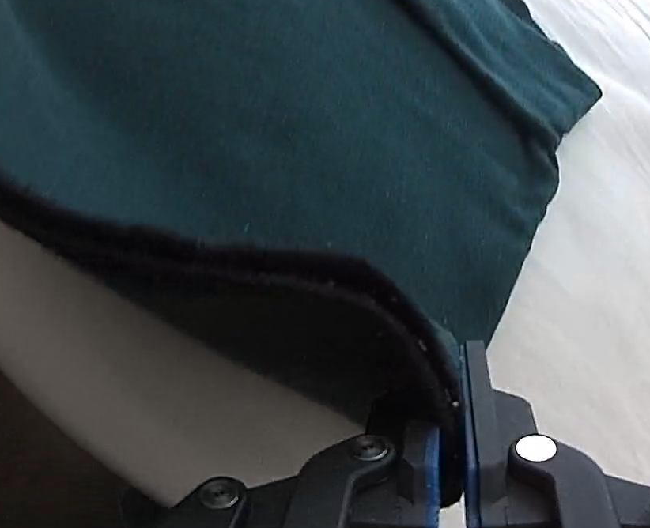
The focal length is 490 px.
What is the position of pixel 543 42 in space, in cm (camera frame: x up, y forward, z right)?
(19.5, 36.0, 18.4)

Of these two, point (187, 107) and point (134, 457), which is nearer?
point (134, 457)

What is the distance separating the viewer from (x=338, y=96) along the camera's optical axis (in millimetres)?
228

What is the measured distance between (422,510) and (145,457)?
0.101 meters

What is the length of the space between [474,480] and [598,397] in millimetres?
216

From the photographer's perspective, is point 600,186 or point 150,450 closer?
point 150,450

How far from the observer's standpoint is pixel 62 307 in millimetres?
143

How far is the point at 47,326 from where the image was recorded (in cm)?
13.9

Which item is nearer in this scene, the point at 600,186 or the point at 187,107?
the point at 187,107

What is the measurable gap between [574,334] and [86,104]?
273 mm

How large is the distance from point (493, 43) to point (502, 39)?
16 mm

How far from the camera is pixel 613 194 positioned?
34.4 cm

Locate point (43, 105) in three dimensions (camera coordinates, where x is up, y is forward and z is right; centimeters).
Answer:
(5.6, 15.7, -11.2)

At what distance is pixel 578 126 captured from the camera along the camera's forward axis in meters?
0.358

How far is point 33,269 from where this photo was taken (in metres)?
0.142

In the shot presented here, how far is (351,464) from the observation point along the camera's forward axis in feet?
0.262

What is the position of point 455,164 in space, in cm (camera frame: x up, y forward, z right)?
(5.3, 24.9, 6.9)

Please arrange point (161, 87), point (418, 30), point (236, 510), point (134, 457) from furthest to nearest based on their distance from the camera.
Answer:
point (418, 30) → point (161, 87) → point (134, 457) → point (236, 510)

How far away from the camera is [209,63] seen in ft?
0.654

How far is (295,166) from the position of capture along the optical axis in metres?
0.201

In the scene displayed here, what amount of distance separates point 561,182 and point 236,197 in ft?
0.778

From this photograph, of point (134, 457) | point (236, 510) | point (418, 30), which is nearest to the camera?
point (236, 510)

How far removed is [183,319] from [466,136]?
0.193m
